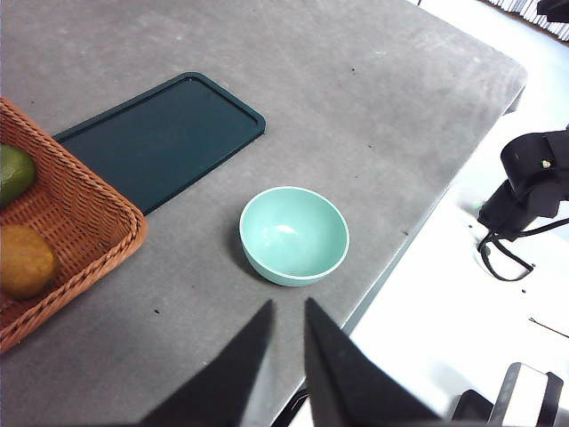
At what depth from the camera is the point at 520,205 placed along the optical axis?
0.496 metres

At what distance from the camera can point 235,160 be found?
1.804 feet

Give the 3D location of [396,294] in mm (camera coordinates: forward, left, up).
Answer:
(473, -124, -93)

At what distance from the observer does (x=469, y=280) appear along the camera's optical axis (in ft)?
1.648

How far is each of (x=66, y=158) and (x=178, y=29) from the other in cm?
39.4

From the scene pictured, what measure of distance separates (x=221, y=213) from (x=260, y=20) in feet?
1.543

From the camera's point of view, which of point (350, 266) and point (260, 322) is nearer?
point (260, 322)

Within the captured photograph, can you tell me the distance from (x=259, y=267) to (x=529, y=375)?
260mm

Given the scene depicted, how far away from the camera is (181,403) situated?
2.84 inches

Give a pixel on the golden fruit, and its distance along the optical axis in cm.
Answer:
(26, 260), 35.5 cm

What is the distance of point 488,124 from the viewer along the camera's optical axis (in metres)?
0.724

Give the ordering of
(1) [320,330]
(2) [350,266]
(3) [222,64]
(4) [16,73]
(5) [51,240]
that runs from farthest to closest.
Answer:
(3) [222,64] > (4) [16,73] > (2) [350,266] > (5) [51,240] > (1) [320,330]

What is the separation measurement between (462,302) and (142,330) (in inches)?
14.12

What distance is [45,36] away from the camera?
627 millimetres

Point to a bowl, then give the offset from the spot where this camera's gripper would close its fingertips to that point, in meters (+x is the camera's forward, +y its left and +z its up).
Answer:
(293, 233), offset (0.368, -0.002, 0.006)

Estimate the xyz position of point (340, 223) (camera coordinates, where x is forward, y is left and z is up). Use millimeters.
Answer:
(462, -56, -11)

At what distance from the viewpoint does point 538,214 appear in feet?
1.594

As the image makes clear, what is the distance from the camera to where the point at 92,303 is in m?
0.398

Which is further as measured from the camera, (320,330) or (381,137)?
(381,137)
